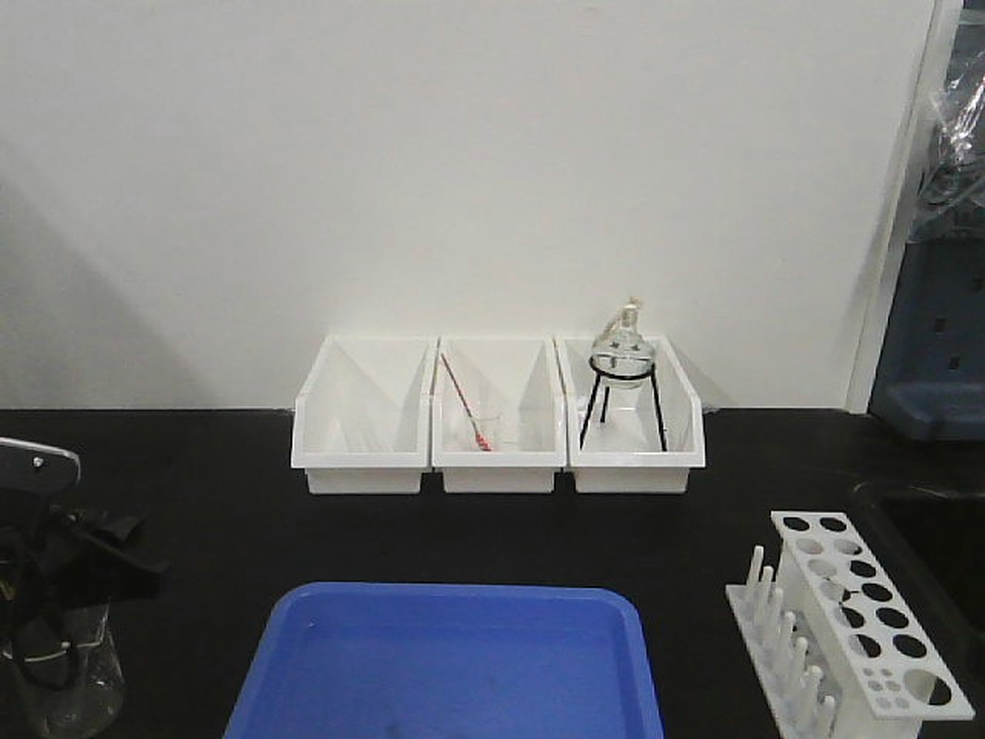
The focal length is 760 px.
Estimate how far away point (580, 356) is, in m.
1.039
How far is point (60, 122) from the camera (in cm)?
92.4
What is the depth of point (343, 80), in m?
0.911
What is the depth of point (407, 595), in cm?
71.2
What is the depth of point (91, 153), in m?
0.941
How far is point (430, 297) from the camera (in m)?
1.023
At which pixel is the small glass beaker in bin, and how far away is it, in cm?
(487, 427), 101.5 cm
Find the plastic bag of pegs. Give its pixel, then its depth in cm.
(948, 196), 87.5 cm
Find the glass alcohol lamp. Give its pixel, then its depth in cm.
(621, 353), 93.7 cm
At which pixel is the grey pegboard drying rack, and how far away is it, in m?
(941, 280), 0.982 m
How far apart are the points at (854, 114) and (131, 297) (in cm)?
96.4
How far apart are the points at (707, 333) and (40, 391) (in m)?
0.940
